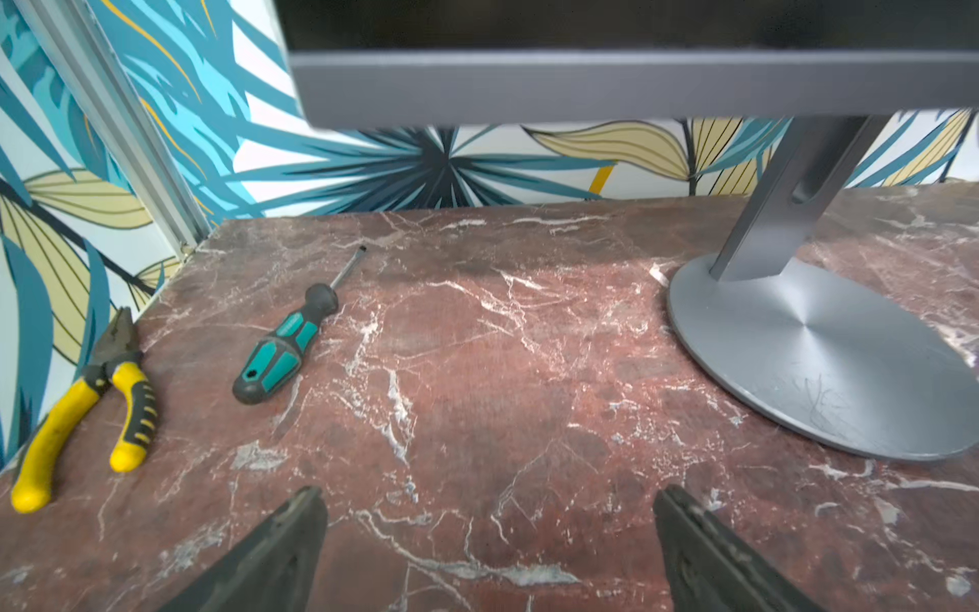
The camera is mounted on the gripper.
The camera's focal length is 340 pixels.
How far must you still advance to be level with the screwdriver at column 273, row 366? Give it in centimeters. 12.0 centimeters.
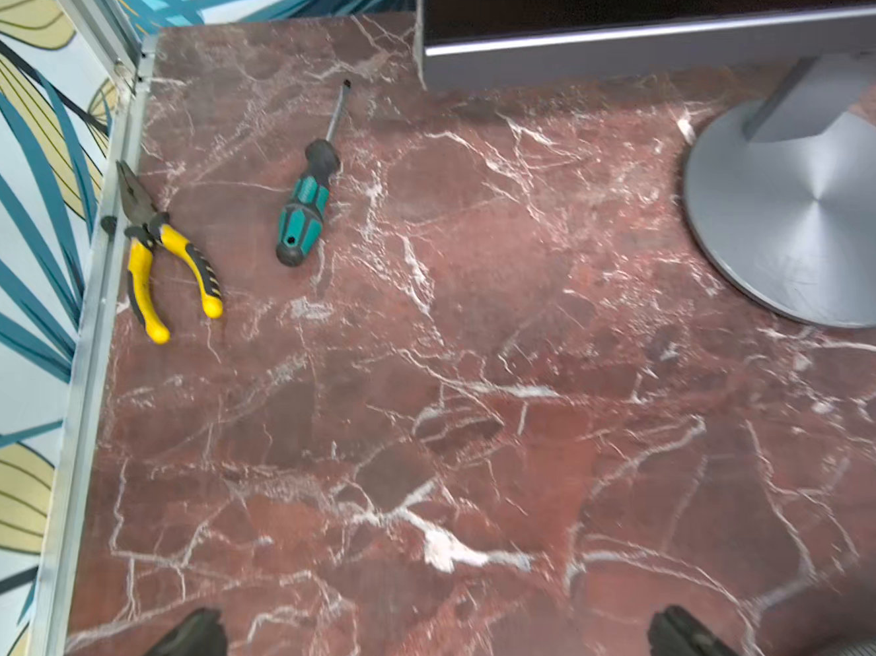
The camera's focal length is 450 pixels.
How far must you still advance to be level with the screwdriver at column 307, row 203? Give it in centimeters. 27.7 centimeters.
